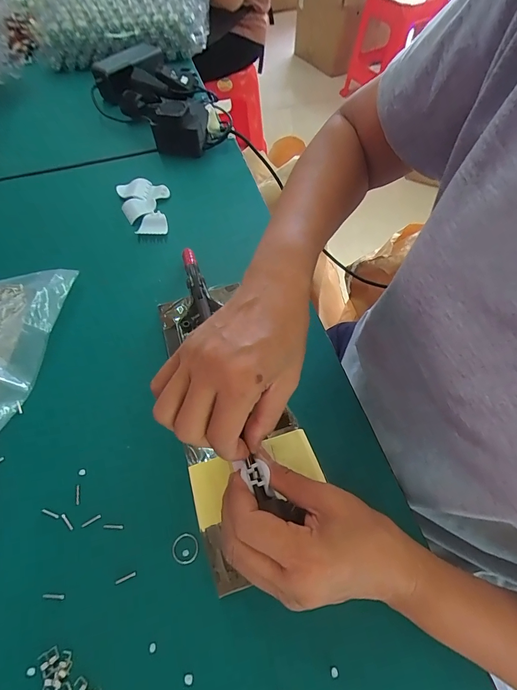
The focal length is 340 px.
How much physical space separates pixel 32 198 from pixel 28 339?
26.4 cm

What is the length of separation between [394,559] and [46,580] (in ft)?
0.850

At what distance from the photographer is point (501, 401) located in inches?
7.38

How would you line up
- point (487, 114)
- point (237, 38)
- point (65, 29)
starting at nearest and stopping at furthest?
1. point (487, 114)
2. point (65, 29)
3. point (237, 38)

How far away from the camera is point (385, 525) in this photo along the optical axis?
0.232 metres

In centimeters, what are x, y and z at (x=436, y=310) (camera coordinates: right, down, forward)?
(11.3, -2.2, 21.7)

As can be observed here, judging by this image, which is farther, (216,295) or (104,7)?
(104,7)

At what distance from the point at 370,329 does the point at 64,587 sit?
1.106ft

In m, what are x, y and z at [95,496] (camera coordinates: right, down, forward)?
(-0.141, 0.131, 0.295)

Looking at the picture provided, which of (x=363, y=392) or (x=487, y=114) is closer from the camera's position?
(x=487, y=114)

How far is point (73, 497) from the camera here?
294mm

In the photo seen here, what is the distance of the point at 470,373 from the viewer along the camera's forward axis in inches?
7.97

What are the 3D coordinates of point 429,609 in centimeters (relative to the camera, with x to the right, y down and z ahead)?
(10.7, 16.5, 21.3)

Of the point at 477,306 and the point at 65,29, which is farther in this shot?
the point at 65,29

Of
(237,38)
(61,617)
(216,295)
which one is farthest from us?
(237,38)

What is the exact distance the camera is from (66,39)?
2.118 feet

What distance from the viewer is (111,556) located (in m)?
0.272

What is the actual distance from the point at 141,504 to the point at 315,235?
0.869 ft

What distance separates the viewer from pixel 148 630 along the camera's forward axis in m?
0.248

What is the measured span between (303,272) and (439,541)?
0.953 feet

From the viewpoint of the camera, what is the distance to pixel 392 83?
0.270m

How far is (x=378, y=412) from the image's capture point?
0.366m

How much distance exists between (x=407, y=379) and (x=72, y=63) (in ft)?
2.784
